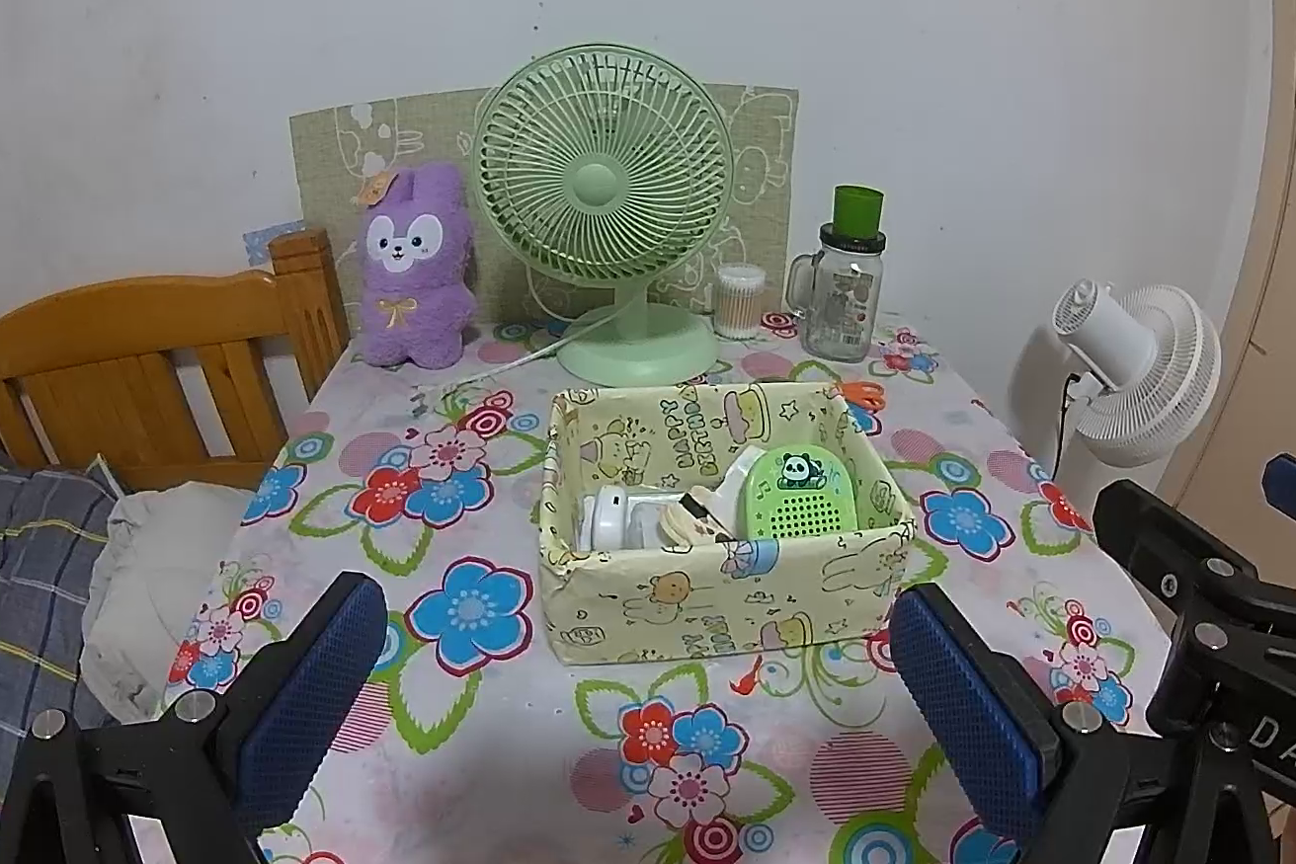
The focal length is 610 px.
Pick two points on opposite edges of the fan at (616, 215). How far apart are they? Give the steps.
Actual size: about 20.4 cm
Endpoints: (485, 215), (723, 215)
Size in the image = 723 - 485 = 238 px
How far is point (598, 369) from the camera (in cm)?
60.8
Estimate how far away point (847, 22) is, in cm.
57.4
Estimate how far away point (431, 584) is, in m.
0.381
